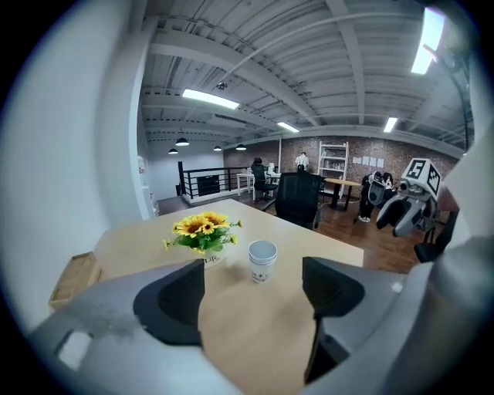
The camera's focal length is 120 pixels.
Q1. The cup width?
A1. 2.4 in.

